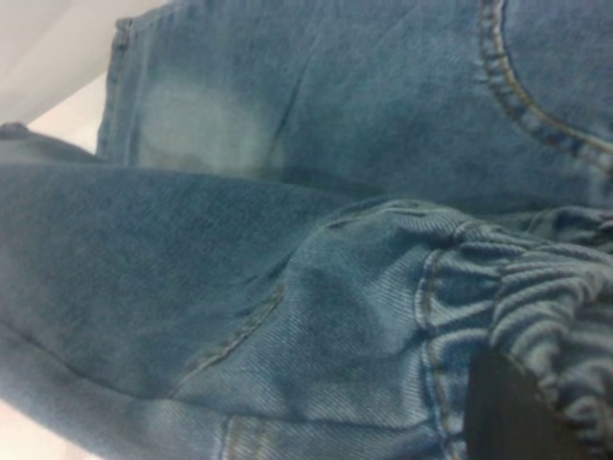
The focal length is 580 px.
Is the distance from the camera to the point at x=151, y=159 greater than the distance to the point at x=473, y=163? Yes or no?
Yes
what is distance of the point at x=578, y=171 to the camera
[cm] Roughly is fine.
22 centimeters
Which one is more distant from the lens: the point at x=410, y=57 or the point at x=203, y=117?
The point at x=203, y=117
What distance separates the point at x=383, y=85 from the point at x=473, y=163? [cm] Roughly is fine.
6 centimeters
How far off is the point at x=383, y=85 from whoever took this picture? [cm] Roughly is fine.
28 centimeters
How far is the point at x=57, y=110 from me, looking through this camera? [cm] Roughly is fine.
67 centimeters
